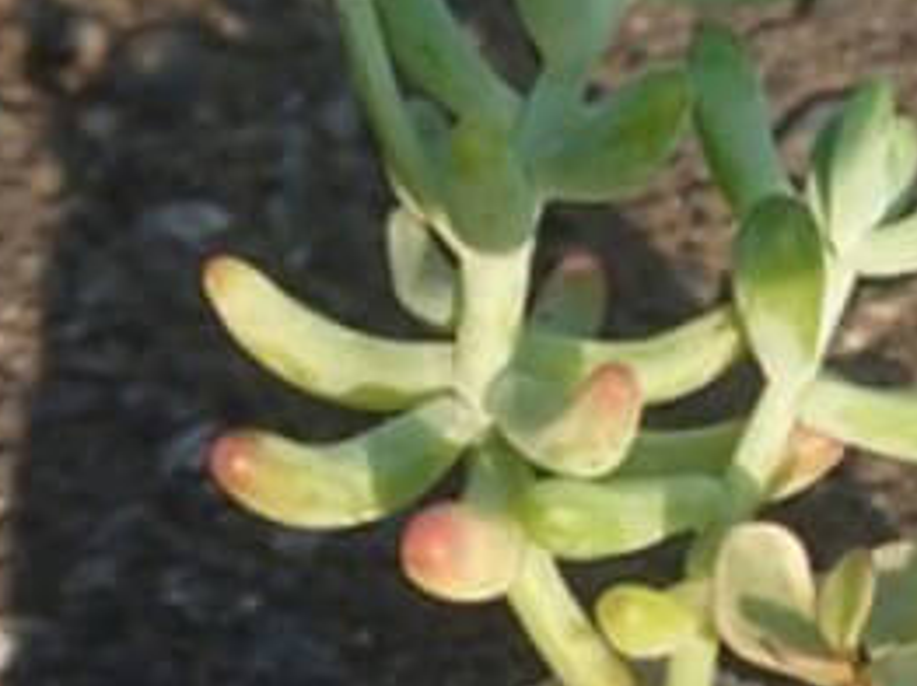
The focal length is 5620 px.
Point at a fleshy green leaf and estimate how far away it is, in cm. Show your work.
Pixel: (344, 467)
Opposite edges: (225, 488), (467, 442)
Apparent span = √((467 - 225)² + (488 - 442)²) = 246 px
True span ≈ 1.8 cm
Depth = focal length × true span / apparent span = 5620 × 1.8 / 246 = 41.1 cm
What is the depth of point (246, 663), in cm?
54.5
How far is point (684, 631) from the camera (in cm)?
41.3
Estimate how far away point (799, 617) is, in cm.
40.6
